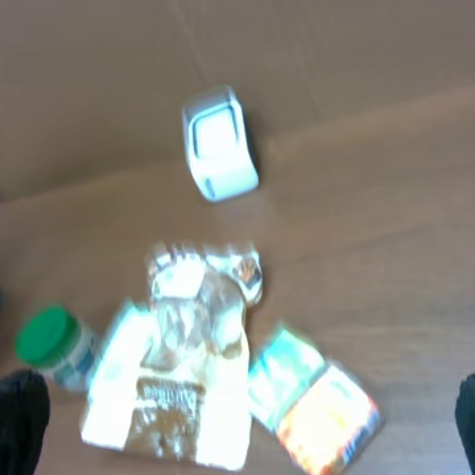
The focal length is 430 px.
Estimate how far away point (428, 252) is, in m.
0.43
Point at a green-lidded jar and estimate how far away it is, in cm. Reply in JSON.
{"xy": [57, 342], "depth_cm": 43.9}
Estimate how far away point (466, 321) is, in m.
0.37
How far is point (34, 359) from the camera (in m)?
0.44
